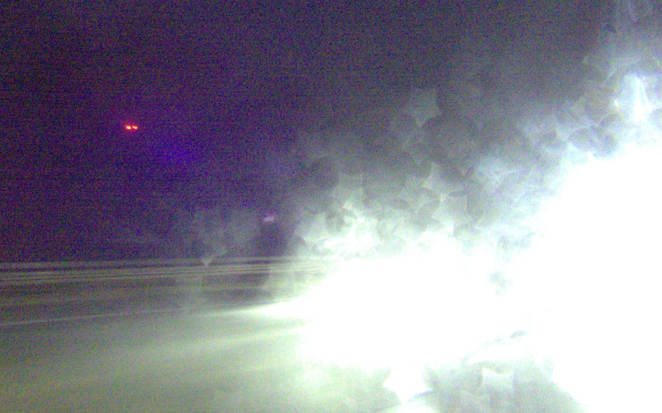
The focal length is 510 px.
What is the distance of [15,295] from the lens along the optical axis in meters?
11.5

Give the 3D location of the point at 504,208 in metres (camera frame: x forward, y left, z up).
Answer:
(38.78, -12.90, -0.22)

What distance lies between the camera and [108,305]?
1080 centimetres

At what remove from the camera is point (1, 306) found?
36.4 ft

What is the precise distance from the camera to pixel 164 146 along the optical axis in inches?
974

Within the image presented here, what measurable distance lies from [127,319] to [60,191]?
10.3m

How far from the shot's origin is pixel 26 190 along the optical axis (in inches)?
708

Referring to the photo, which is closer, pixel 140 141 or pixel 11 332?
pixel 11 332

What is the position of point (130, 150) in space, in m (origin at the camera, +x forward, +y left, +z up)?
(22.81, 9.13, 2.42)

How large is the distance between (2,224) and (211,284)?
24.1 ft

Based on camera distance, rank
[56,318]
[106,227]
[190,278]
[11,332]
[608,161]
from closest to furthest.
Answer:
[11,332] < [56,318] < [190,278] < [106,227] < [608,161]

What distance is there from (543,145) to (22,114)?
42526mm

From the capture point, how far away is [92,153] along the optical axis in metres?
21.5

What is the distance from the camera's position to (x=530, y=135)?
38.7 meters

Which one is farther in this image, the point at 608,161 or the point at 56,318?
the point at 608,161

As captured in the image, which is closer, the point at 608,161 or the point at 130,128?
the point at 130,128

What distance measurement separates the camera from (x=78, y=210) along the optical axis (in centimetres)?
1781

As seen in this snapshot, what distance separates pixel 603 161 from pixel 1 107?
69.2 meters

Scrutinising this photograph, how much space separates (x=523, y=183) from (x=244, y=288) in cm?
3000

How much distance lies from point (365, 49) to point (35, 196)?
762 inches

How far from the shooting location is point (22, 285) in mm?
13333

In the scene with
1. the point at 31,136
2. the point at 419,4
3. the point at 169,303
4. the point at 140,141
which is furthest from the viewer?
the point at 140,141

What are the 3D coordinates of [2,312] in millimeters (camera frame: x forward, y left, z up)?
(9545, 6417, -1991)
